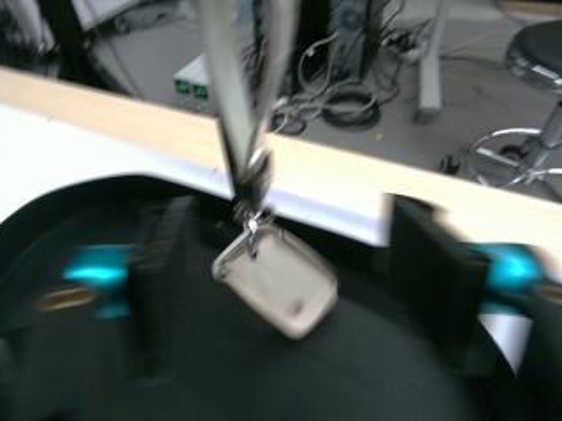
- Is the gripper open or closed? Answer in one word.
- Open
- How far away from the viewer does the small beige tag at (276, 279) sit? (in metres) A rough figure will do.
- Around 0.21 metres.
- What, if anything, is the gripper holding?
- The gripper isn't holding anything.
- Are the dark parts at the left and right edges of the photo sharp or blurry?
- They are blurry.
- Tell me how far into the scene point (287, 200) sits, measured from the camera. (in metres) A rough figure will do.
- The camera is 0.27 metres from point (287, 200).
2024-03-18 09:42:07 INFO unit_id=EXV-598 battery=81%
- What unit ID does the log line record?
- EXV-598
